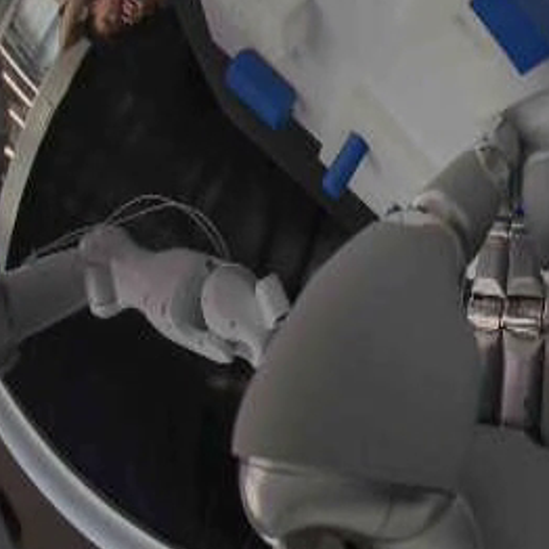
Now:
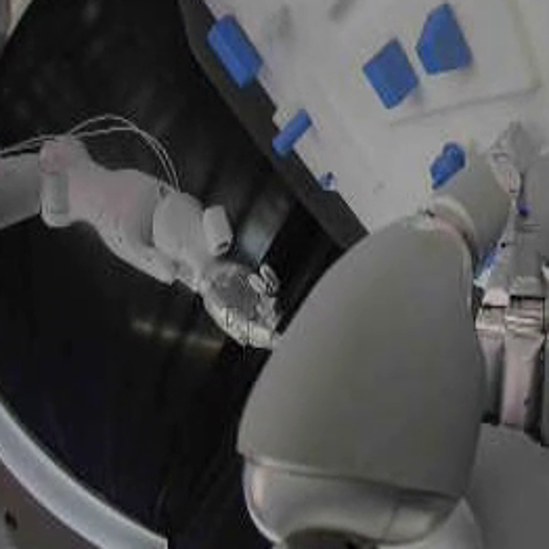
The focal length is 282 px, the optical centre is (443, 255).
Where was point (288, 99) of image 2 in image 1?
[332, 127]
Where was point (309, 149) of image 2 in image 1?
[367, 184]
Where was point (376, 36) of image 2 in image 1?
out of view
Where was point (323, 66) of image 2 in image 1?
[374, 62]
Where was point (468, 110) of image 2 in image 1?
out of view
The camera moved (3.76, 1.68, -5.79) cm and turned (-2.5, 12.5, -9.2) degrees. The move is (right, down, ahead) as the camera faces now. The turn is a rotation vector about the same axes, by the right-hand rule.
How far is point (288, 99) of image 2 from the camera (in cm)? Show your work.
Same point in image 1: (332, 127)
Lens distortion: too large to triangulate
Depth by eye ≈ 25.5 cm
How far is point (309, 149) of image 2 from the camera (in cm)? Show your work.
Same point in image 1: (367, 184)
Lens distortion: too large to triangulate
Depth by eye ≈ 28.7 cm
